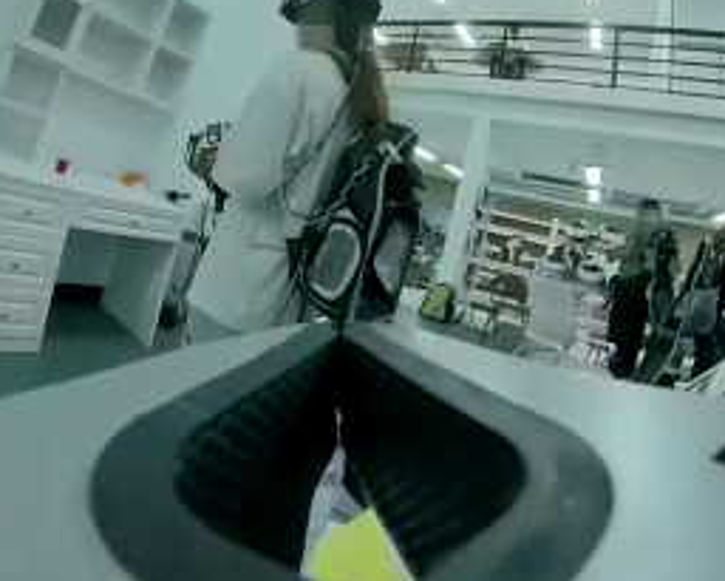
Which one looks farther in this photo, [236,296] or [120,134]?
[120,134]

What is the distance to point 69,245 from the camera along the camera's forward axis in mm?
2132

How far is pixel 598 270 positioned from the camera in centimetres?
431.9

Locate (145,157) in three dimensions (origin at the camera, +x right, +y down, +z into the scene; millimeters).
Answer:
(-1239, -687, 2183)

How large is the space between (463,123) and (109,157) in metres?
4.079

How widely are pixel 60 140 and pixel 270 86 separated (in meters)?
1.641

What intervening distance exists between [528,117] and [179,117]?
11.539 feet

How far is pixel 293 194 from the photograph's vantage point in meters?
0.858

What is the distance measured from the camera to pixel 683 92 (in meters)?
3.867

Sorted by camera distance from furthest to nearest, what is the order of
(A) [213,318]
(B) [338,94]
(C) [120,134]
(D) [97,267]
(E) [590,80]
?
(E) [590,80] > (D) [97,267] > (C) [120,134] > (A) [213,318] > (B) [338,94]

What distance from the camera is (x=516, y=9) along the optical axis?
5722 mm

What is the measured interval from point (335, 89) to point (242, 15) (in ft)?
7.100

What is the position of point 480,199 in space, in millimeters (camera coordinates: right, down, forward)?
(1348, -972, 4782)

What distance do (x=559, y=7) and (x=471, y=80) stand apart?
3220 millimetres

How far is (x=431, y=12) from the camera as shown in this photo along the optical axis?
568.3cm

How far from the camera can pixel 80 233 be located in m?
2.160

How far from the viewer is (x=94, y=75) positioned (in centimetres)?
164.4

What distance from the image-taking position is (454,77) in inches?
169.61

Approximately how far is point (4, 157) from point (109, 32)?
80.7 centimetres

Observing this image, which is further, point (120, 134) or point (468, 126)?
point (468, 126)

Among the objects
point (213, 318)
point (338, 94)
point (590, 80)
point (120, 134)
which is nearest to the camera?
point (338, 94)

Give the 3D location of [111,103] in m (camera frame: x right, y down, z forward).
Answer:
(-1.322, -0.886, 1.862)
